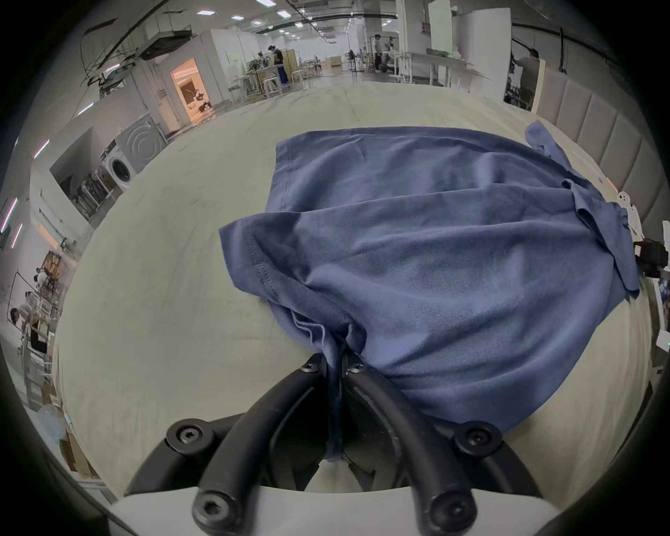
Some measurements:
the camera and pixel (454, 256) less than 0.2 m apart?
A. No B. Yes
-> B
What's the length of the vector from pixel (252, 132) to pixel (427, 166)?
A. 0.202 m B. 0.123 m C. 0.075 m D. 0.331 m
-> D
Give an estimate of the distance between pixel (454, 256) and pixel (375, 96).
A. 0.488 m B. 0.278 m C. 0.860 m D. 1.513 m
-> A
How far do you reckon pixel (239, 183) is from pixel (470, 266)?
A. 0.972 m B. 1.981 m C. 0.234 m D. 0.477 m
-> C
